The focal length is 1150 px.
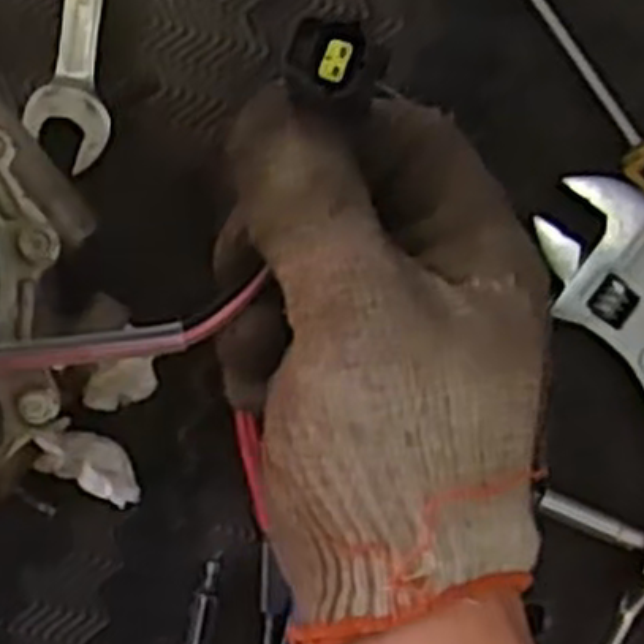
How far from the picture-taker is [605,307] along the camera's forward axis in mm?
510

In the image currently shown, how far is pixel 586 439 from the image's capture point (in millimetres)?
529

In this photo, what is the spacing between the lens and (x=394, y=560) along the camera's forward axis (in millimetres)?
282

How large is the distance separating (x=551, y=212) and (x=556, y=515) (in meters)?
0.130

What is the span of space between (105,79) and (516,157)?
176mm

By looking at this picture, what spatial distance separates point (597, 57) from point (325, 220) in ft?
0.896

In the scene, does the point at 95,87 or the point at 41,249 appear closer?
the point at 41,249

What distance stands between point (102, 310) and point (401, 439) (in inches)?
8.43

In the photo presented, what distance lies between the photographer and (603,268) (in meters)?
0.508

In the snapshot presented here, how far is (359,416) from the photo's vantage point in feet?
0.926

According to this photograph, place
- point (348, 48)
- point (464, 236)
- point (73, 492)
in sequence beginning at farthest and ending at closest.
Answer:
point (73, 492), point (464, 236), point (348, 48)

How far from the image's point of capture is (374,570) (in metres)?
0.284

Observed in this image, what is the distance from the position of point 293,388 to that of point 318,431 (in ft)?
0.044

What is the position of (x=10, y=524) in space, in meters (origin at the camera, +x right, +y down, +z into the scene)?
(-0.130, 0.085, 0.468)

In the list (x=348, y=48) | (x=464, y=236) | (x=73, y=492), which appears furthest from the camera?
(x=73, y=492)

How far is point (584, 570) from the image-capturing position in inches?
20.09

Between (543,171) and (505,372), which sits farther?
(543,171)

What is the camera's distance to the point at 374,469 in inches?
11.09

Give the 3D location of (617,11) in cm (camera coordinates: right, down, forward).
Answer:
(12.5, -13.1, 52.3)

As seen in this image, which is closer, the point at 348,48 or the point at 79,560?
the point at 348,48

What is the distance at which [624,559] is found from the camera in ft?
1.655

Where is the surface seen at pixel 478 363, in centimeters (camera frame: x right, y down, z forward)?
(3.9, 1.1, 29.2)

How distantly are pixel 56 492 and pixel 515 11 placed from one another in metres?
0.278
